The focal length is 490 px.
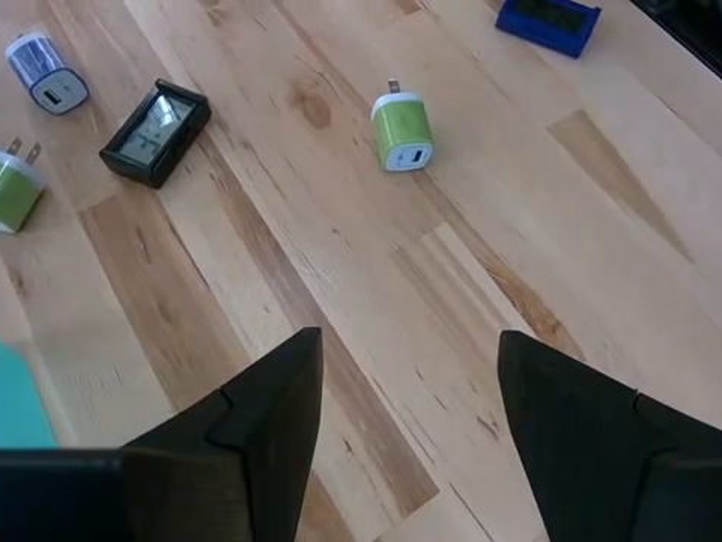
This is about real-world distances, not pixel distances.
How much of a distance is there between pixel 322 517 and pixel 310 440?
0.152 metres

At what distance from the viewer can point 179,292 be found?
262 millimetres

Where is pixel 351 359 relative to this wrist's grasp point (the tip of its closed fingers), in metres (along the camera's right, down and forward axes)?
(-0.017, 0.025, 0.141)

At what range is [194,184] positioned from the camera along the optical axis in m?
0.288

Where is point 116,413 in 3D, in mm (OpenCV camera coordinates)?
(-120, 69, 238)

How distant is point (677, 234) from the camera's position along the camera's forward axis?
11.10 inches

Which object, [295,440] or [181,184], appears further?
[181,184]

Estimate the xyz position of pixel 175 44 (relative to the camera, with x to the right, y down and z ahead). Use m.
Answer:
(-0.125, -0.153, 0.330)

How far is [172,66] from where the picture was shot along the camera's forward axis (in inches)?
12.66

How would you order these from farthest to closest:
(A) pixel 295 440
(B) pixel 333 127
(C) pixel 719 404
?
(B) pixel 333 127 > (C) pixel 719 404 > (A) pixel 295 440

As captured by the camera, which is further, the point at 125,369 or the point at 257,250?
the point at 257,250

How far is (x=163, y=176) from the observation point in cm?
28.4

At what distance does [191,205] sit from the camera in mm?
283

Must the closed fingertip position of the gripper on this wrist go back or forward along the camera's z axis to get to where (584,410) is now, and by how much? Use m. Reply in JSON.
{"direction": "back", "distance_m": 0.039}

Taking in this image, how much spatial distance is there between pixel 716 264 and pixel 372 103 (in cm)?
22.7

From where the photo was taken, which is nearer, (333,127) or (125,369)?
(125,369)

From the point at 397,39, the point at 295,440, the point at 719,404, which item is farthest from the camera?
the point at 397,39

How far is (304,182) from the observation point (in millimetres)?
290

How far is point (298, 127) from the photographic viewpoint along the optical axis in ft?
1.001

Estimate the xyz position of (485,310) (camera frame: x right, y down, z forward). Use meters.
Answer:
(0.067, 0.021, 0.262)

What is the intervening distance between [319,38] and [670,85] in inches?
9.47

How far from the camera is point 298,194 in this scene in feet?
0.940

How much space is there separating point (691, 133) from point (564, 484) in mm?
321

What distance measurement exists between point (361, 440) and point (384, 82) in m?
0.224

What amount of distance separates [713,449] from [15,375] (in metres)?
0.268

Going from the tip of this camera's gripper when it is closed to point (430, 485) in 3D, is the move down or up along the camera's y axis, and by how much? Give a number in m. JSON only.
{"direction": "down", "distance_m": 0.081}

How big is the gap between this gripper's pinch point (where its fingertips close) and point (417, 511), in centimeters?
14.7
